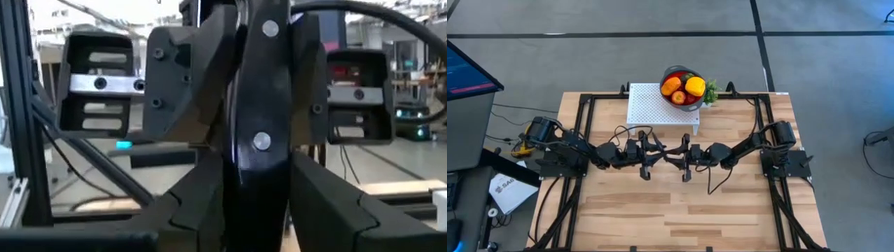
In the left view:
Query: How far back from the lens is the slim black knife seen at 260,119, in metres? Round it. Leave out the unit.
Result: 0.10
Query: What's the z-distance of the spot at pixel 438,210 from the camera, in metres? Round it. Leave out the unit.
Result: 0.27
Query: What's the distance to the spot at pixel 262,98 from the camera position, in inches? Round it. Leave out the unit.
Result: 4
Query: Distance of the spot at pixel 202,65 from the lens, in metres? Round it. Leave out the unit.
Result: 0.11
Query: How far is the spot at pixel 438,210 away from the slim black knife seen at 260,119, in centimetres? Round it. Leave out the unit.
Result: 25
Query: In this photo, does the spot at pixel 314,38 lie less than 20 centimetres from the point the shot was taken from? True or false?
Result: True.
